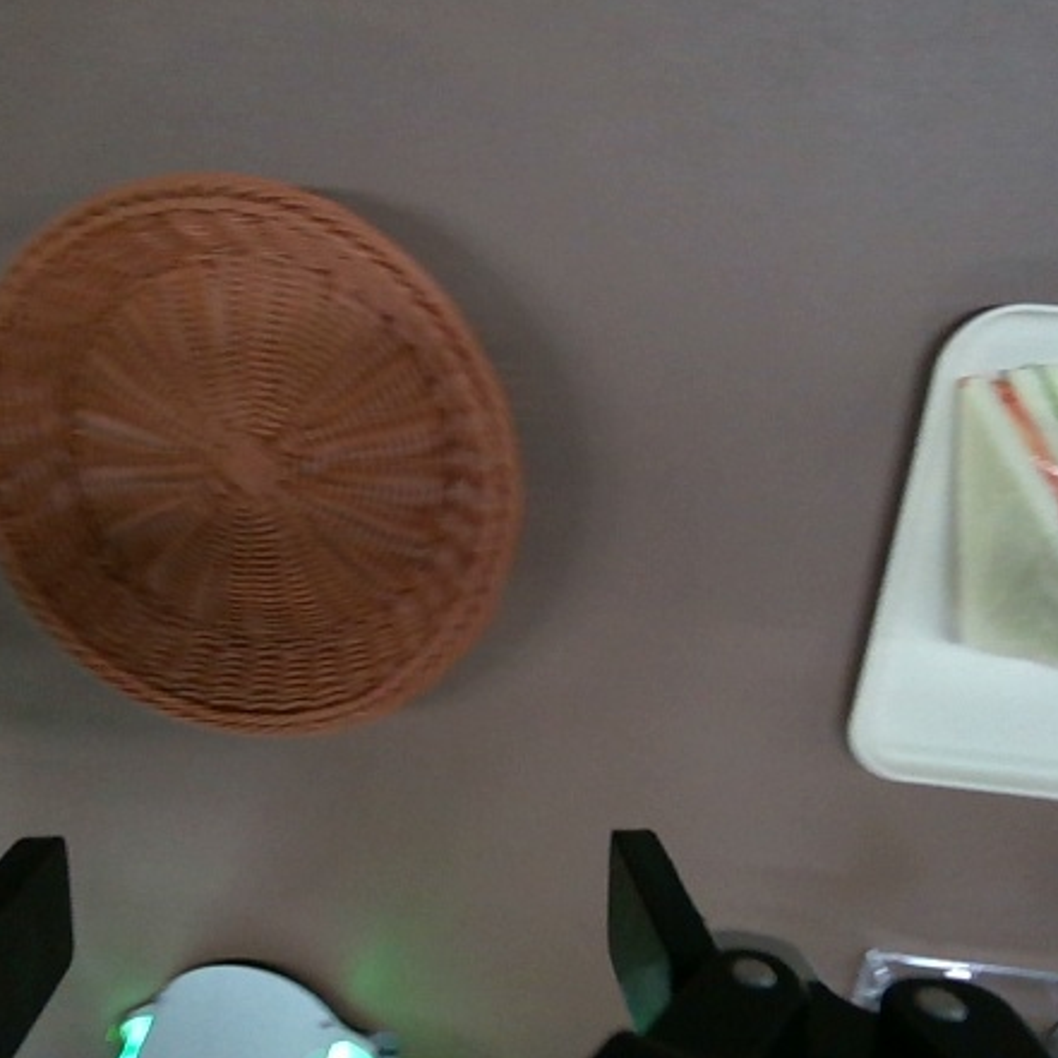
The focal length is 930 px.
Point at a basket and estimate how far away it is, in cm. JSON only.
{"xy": [243, 476], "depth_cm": 50.9}
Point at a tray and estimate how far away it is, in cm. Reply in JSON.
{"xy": [946, 713], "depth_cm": 51.4}
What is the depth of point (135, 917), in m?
0.668
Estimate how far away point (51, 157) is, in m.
0.473
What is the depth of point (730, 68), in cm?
41.6
